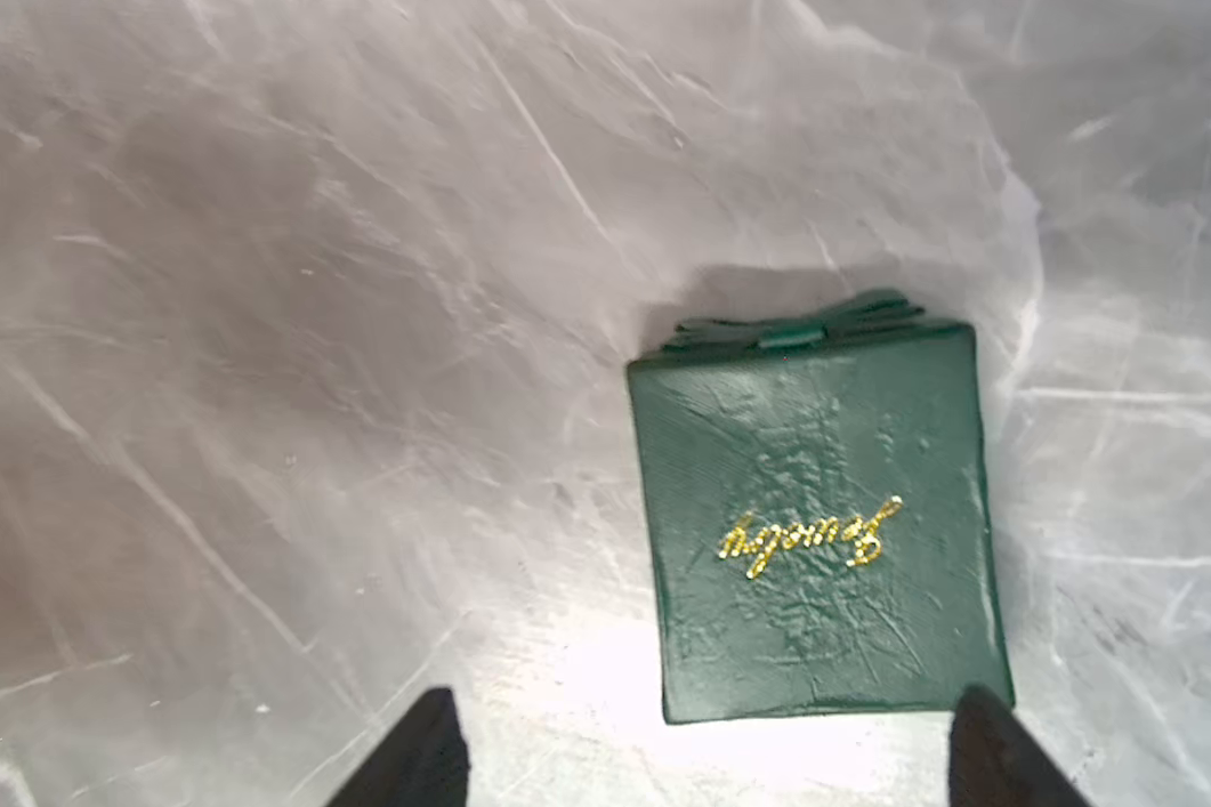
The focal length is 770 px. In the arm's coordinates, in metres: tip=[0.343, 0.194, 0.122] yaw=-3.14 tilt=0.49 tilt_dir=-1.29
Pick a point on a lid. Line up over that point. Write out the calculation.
Lid: pixel (817, 538)
Going straight down, the gripper lands at: (764, 514)
Offset right in the image ≈ 0.013 m
Offset up in the image ≈ -0.005 m
Image right, in the arm's axes = (cos(yaw), sin(yaw)) = (cos(-3.14), sin(-3.14)) = (-1.000, -0.002)
Image up, in the arm's axes = (-sin(yaw), cos(yaw)) = (0.002, -1.000)
Move = offset right × image right + offset up × image up = 0.013 × (-1.000, -0.002) + (-0.005) × (0.002, -1.000) = (-0.013, 0.005) m
New position = tip + move = (0.343, 0.194) + (-0.013, 0.005) = (0.330, 0.199) m
Length of the move = √((-0.013)² + 0.005²) = 0.014 m
Lined up already (within 0.02 m)? 0.014 < 0.02, so yes
